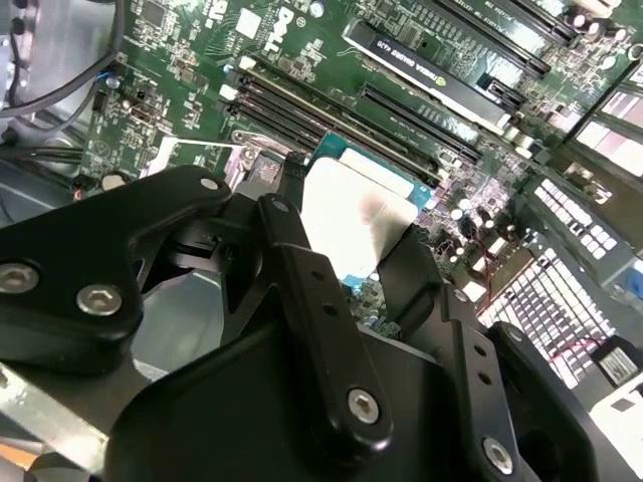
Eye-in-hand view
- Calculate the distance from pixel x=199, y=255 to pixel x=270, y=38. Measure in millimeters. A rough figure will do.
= 186
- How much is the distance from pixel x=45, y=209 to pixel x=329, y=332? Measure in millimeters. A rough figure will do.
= 312
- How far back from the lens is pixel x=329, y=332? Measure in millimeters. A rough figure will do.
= 72
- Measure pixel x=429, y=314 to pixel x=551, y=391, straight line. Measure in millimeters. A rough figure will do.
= 35
